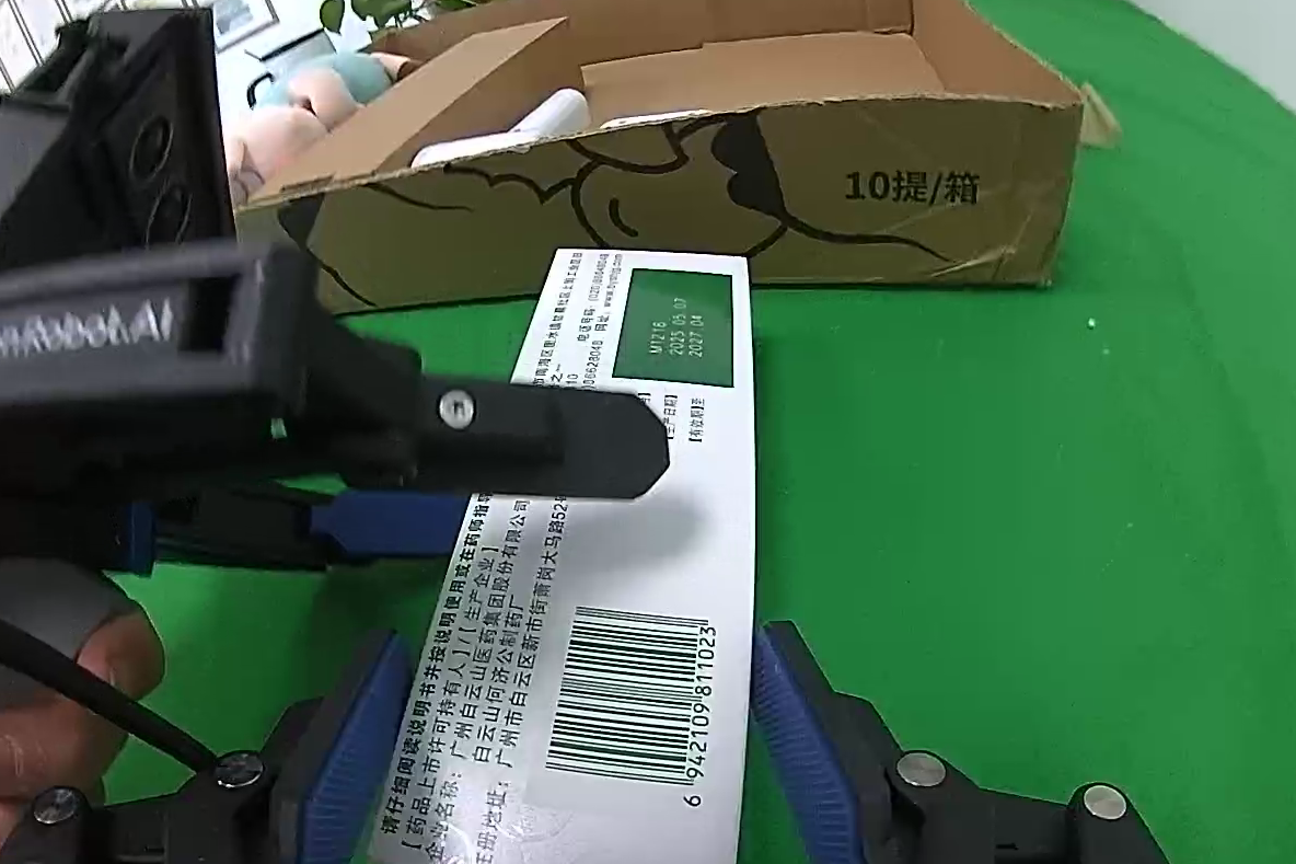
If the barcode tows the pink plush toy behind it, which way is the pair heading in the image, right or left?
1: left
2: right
2

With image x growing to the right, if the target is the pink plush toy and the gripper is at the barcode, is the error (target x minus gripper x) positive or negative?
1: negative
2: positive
1

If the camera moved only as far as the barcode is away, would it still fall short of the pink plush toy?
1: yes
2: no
1

